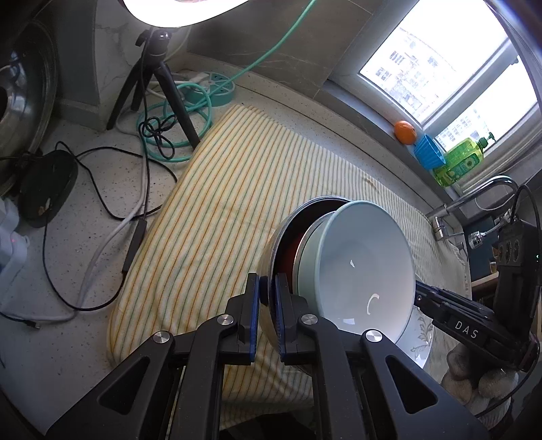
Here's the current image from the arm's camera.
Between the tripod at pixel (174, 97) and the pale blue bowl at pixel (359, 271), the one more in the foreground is the pale blue bowl.
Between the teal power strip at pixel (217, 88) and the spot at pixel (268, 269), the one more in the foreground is the spot at pixel (268, 269).
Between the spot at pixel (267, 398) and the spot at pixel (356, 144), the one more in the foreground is the spot at pixel (267, 398).
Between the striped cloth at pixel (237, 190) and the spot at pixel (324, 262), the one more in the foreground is the spot at pixel (324, 262).
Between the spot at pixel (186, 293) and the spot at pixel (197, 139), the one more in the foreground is the spot at pixel (186, 293).
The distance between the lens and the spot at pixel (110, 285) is 0.19 m.
